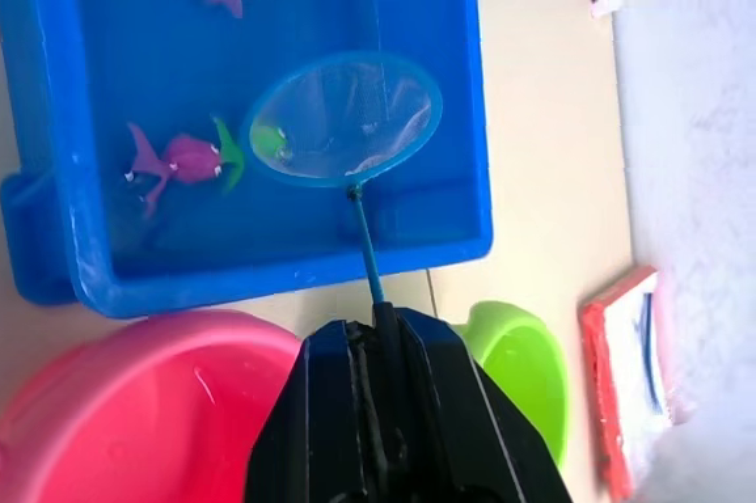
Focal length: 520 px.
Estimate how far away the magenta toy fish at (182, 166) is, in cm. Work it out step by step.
True size: about 4.6 cm
Edge pixels: (131, 170), (242, 163)
Size in pixels = sqrt((242 - 131)^2 + (170 - 163)^2) = 111 px
Depth = focal length * true size / size in pixels = 520 * 4.6 / 111 = 21.5 cm
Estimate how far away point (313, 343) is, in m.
0.079
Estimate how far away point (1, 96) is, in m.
0.173
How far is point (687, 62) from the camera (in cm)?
55.9
